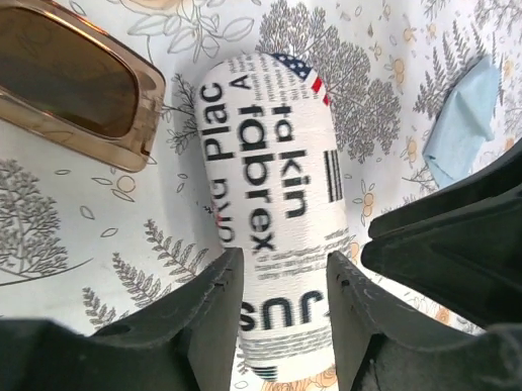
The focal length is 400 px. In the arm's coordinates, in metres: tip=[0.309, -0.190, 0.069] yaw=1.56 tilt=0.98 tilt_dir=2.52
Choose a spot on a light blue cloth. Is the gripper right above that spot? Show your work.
Light blue cloth: at (461, 128)
Where the gripper would land: (205, 235)
Offset right in the image ≈ 0.242 m
Offset up in the image ≈ 0.068 m
Image right, in the arm's axes = (cos(yaw), sin(yaw)) = (cos(1.56), sin(1.56)) = (0.011, 1.000)
Image up, in the arm's axes = (-sin(yaw), cos(yaw)) = (-1.000, 0.011)
Move = offset right × image right + offset up × image up = 0.242 × (0.011, 1.000) + 0.068 × (-1.000, 0.011) = (-0.065, 0.243) m
New position = tip + move = (0.309, -0.190) + (-0.065, 0.243) = (0.244, 0.053) m
Distance to move = √((-0.065)² + 0.243²) = 0.252 m
Lined up (within 0.02 m)? 0.252 ≥ 0.02, so no
